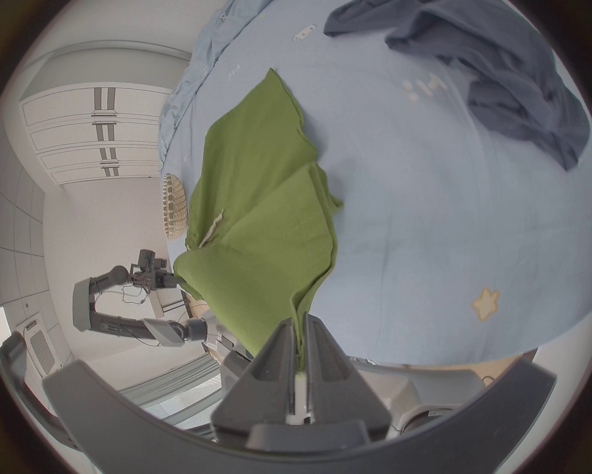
farther one between the surface at (x=429, y=322) and the surface at (x=168, y=316): The surface at (x=168, y=316).
further back: the surface at (x=263, y=151) or the surface at (x=363, y=105): The surface at (x=263, y=151).
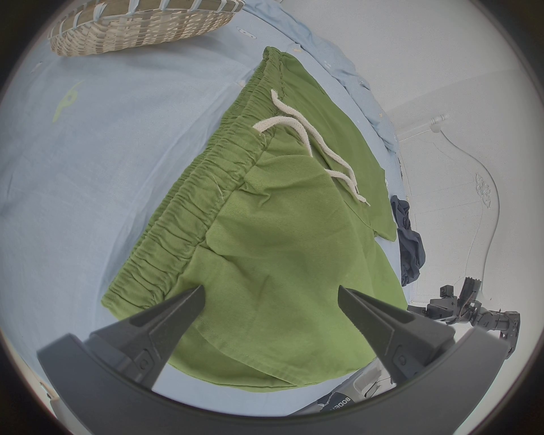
farther one between the surface at (x=278, y=84) and the surface at (x=157, y=158): The surface at (x=278, y=84).
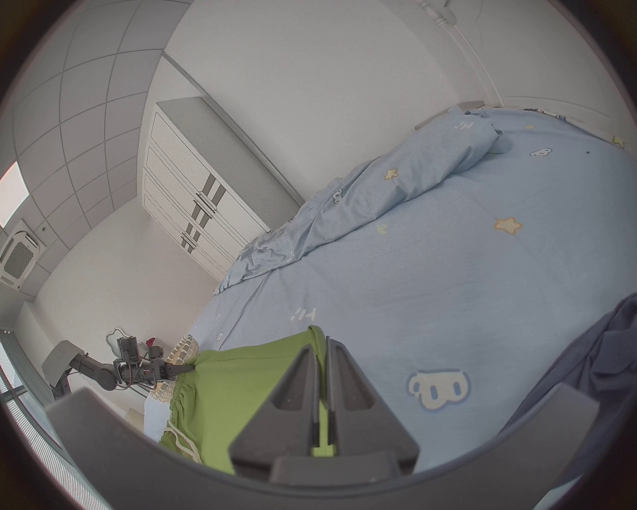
farther one between the surface at (x=261, y=273) and the surface at (x=394, y=189): The surface at (x=261, y=273).
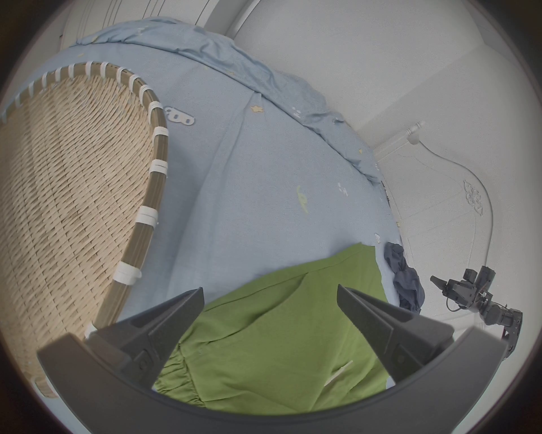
farther one between the surface at (x=342, y=251) and the surface at (x=185, y=256): The surface at (x=342, y=251).
